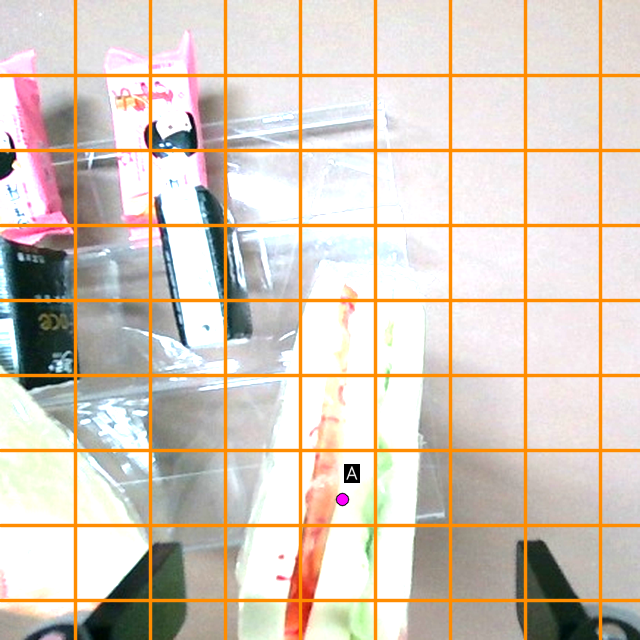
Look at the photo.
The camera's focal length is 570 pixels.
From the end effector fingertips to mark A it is 2.6 cm.
